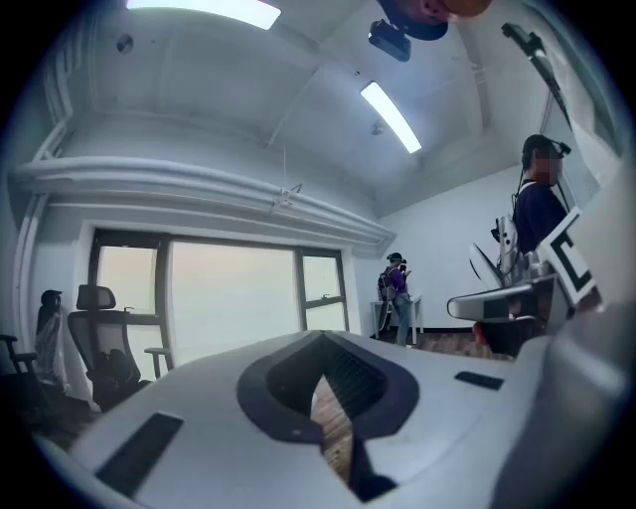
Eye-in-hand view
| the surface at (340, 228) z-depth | 2.3 m. |
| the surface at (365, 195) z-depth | 3.3 m. |
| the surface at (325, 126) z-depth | 1.8 m. |
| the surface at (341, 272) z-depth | 2.7 m. |
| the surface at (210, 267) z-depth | 1.5 m. |
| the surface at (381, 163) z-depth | 2.6 m. |
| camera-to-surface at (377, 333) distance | 2.6 m. |
